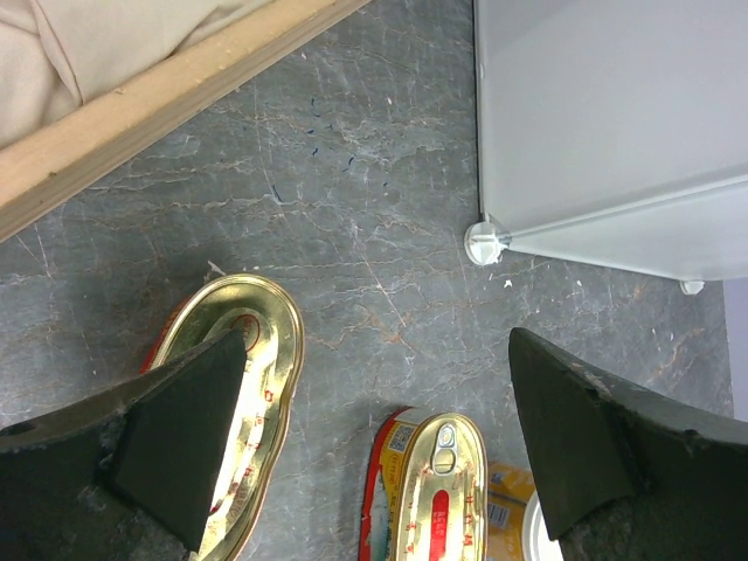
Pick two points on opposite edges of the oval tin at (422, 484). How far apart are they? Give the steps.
True size ≈ 7.8 cm
Endpoints: (367, 483), (485, 487)
Size in pixels = √((485 − 367)² + (487 − 483)²) = 118 px
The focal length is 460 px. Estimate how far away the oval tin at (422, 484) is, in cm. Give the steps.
Depth = focal length × true size ÷ size in pixels = 460 × 7.8 ÷ 118 = 30.4 cm
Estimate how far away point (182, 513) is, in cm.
10.5
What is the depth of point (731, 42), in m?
0.246
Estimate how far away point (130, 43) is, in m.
0.192
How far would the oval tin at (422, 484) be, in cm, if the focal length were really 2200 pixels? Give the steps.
Depth = focal length × true size ÷ size in pixels = 2200 × 7.8 ÷ 118 = 145.4 cm
